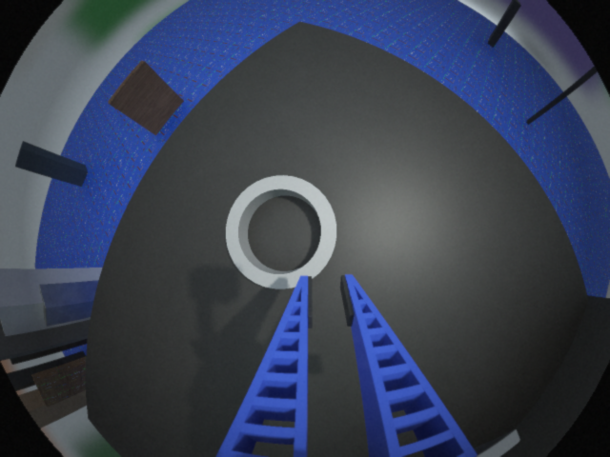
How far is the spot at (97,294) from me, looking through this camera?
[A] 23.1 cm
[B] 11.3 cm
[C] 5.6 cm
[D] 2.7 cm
[A]

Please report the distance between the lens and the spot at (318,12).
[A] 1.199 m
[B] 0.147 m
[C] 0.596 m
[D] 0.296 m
[A]

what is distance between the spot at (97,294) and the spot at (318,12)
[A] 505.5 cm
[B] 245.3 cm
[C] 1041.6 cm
[B]

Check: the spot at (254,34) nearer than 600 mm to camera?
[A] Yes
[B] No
[B]

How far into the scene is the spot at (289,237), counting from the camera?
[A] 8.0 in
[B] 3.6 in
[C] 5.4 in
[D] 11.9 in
[A]

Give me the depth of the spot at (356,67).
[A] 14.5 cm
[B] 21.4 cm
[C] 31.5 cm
[B]

